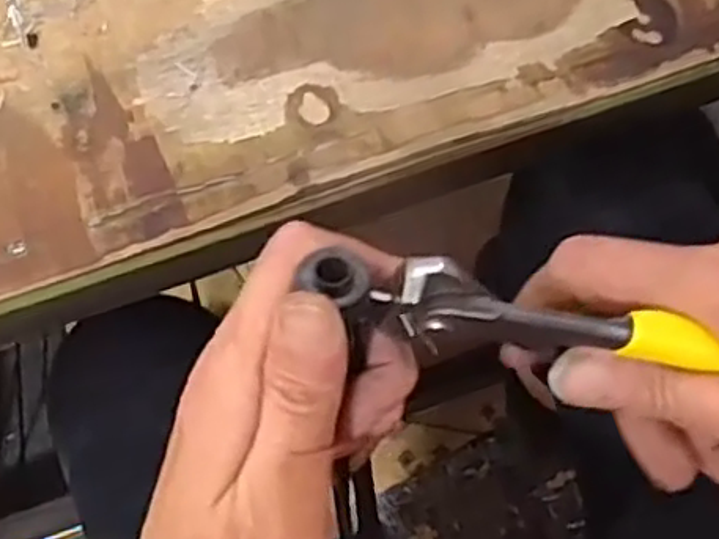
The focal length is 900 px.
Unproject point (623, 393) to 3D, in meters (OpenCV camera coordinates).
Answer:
(0.070, 0.032, 0.241)

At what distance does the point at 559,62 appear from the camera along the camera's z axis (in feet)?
1.400

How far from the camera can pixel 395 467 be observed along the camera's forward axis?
1067mm

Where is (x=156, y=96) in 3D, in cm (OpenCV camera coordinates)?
(-9.7, -8.3, 42.3)

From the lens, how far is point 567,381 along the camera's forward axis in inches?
9.64

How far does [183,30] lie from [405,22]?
0.359ft

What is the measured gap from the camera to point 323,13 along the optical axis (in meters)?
0.442

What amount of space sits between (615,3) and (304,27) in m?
0.154

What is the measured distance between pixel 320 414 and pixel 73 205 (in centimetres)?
22.0

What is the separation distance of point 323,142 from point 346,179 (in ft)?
0.069

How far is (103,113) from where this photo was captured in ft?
1.373

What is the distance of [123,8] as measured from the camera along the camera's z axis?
17.27 inches

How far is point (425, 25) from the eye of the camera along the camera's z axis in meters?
0.436

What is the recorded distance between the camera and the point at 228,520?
22.3 cm

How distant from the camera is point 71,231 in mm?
398

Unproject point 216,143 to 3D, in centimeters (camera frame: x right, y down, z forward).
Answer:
(-6.6, -5.9, 41.3)

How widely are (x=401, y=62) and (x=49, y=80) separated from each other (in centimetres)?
16.9
